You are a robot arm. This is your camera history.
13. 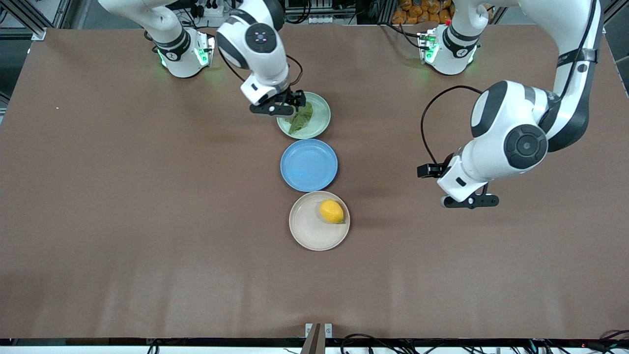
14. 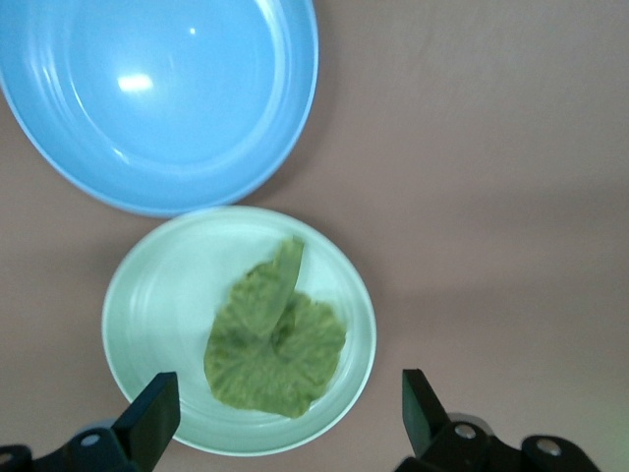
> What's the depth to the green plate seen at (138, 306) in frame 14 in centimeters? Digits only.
29
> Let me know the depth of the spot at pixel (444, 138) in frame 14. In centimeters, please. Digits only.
28
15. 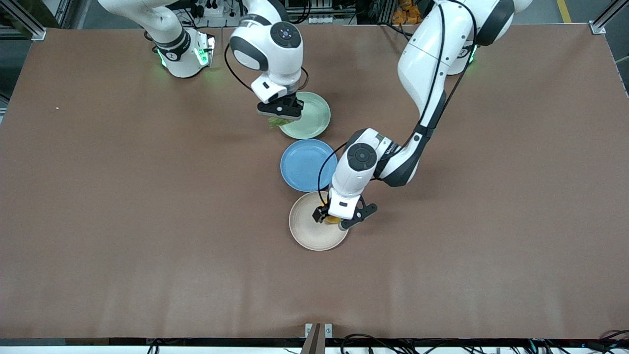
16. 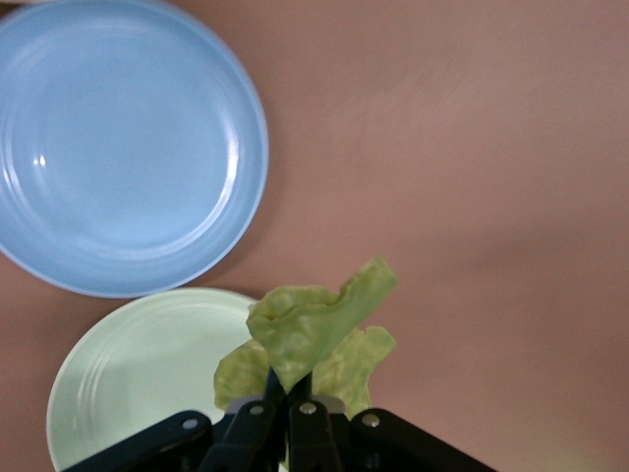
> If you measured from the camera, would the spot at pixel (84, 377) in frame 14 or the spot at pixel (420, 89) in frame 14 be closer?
spot at pixel (420, 89) in frame 14
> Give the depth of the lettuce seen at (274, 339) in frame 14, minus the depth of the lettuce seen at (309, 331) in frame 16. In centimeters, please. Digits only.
16
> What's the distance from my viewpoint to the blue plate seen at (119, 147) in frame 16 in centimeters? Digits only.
25
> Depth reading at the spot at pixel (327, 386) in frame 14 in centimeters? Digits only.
30
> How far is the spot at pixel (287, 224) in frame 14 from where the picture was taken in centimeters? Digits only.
27
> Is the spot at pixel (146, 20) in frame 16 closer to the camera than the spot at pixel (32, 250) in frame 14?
yep
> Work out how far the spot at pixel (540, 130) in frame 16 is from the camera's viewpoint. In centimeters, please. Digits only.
31
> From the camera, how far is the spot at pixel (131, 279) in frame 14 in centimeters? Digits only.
28
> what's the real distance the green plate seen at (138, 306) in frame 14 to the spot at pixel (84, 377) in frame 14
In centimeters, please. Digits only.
10
